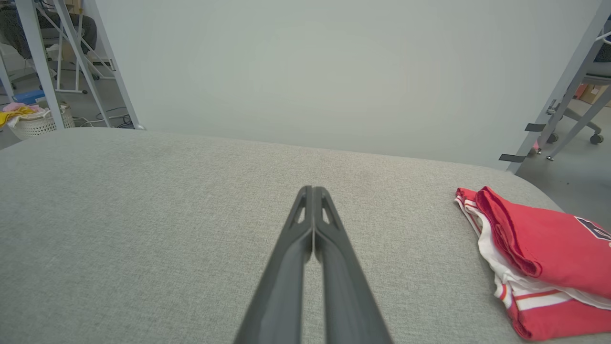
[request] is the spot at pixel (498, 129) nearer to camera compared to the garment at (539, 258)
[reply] No.
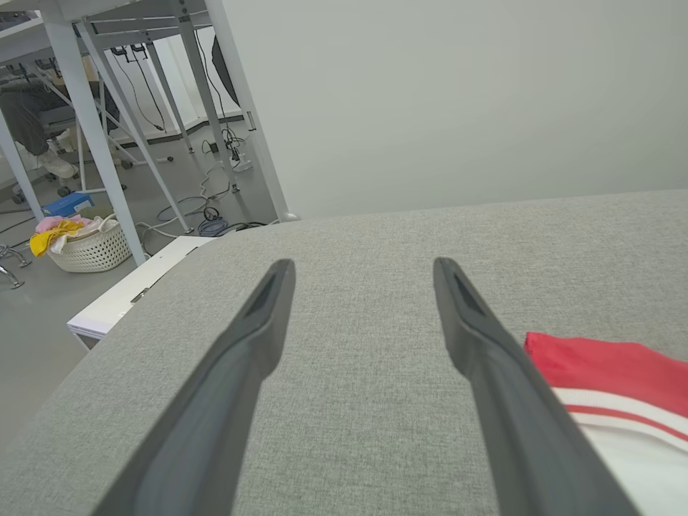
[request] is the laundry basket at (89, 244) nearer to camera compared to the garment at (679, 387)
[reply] No.
